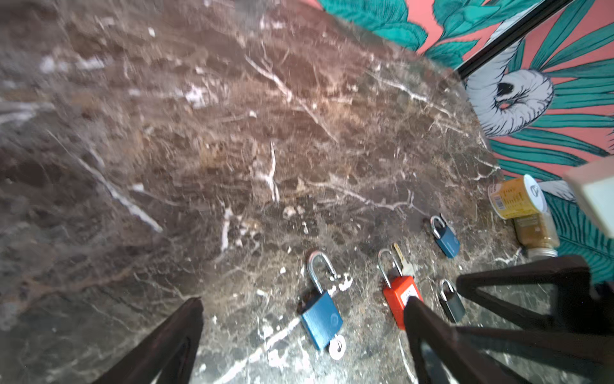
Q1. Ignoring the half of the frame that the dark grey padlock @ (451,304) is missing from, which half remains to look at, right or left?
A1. right

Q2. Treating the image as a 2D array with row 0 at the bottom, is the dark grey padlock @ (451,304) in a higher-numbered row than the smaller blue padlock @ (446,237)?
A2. no

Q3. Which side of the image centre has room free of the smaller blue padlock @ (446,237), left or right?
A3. left

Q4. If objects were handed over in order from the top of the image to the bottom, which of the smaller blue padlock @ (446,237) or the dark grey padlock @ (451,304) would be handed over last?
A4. the dark grey padlock

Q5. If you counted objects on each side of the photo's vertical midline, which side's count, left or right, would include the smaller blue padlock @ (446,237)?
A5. right

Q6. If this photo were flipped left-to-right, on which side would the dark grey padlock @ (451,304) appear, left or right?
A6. left

